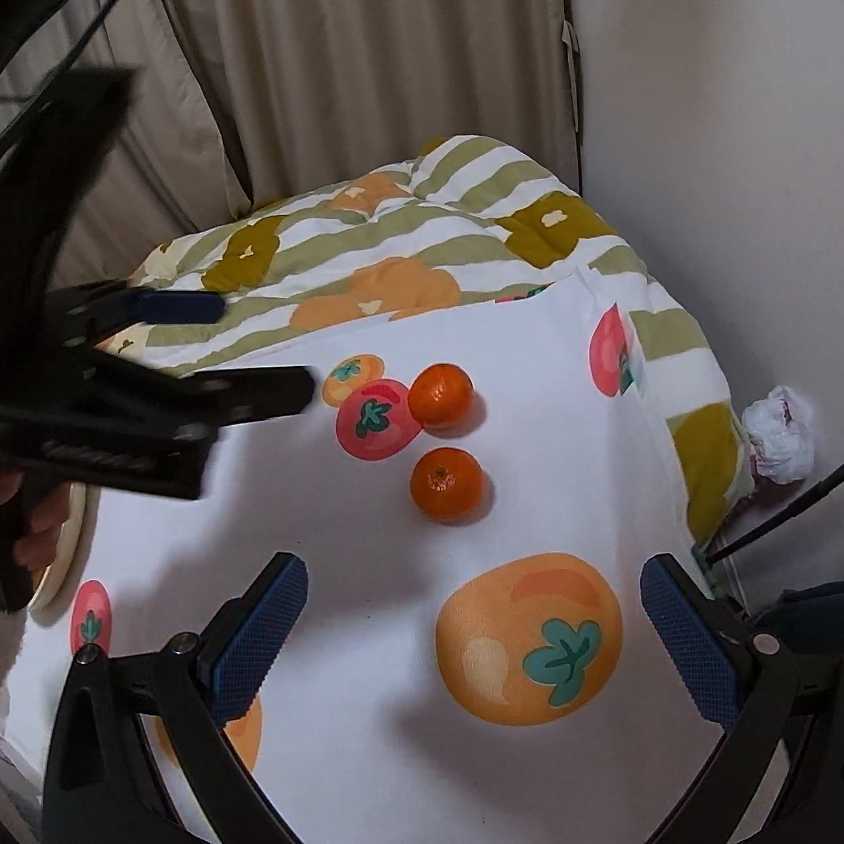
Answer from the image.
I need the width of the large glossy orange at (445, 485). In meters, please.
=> 0.036 m
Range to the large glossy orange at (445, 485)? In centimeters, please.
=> 18.7 cm
